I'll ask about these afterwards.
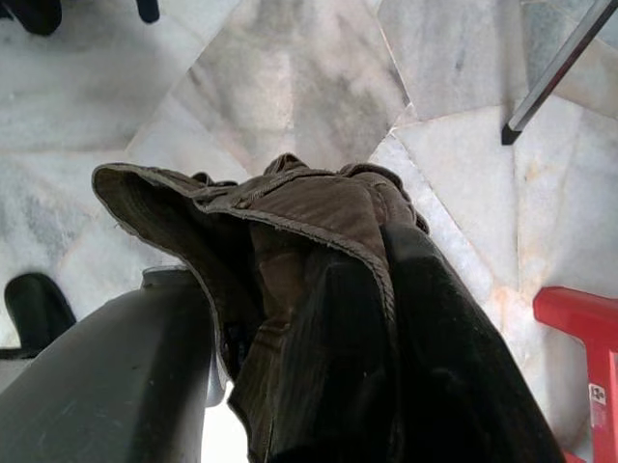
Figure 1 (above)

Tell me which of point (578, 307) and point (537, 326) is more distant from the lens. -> Point (537, 326), it's more distant.
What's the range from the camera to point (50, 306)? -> Estimated at 54.7 cm.
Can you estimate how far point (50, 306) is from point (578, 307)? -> Just about 82.0 cm.
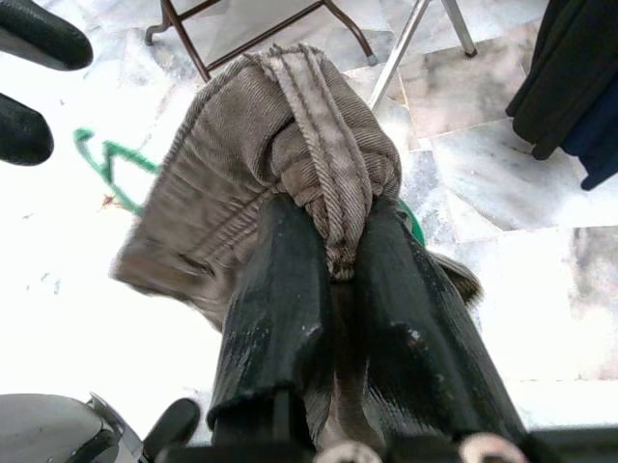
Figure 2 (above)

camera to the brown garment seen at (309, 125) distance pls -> It's about 7.9 cm away.
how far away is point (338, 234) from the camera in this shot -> The camera is 7.0 cm from point (338, 234).
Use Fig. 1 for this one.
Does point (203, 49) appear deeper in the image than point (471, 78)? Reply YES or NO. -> NO
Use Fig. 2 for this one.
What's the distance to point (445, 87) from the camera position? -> It's roughly 104.4 cm from the lens.
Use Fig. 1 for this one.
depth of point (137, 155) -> Looks like 57.8 cm.
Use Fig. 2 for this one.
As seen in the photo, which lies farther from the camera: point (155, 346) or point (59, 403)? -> I think point (155, 346).
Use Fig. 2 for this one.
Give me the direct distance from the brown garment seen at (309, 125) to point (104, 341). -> It comes to 89.8 cm.
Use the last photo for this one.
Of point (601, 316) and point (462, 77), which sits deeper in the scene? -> I'd go with point (462, 77).
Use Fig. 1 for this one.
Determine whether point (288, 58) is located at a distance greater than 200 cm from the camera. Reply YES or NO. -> NO
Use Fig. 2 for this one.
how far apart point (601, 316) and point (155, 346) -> That's roughly 88.5 cm.
